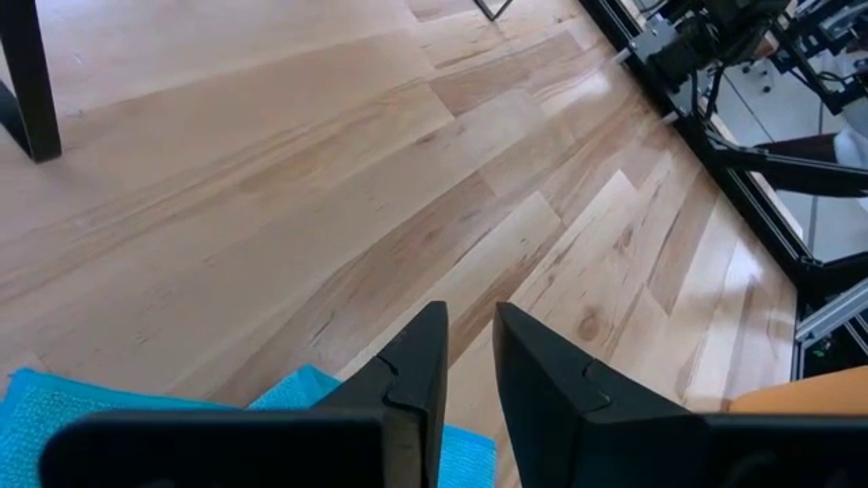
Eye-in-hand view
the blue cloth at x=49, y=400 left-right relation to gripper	left
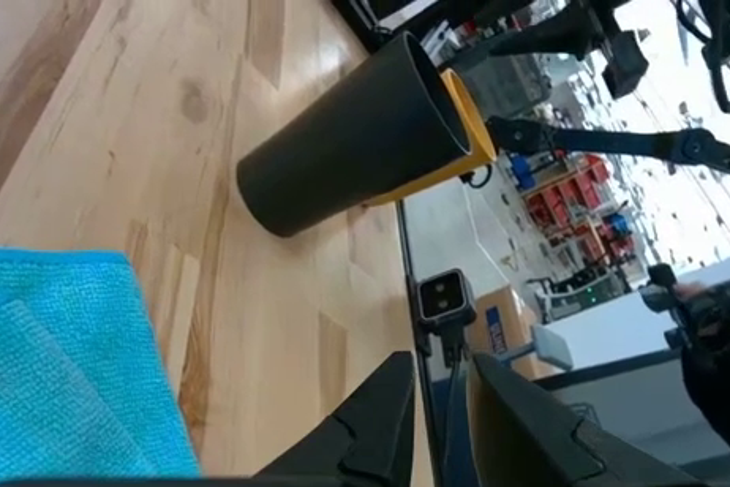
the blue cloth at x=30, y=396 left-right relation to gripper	left
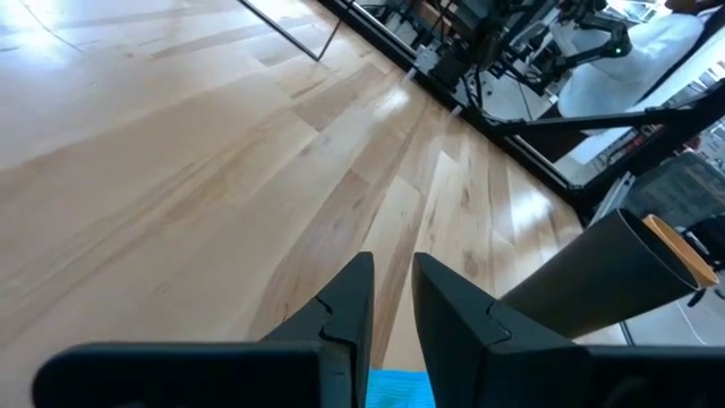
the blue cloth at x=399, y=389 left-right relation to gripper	right
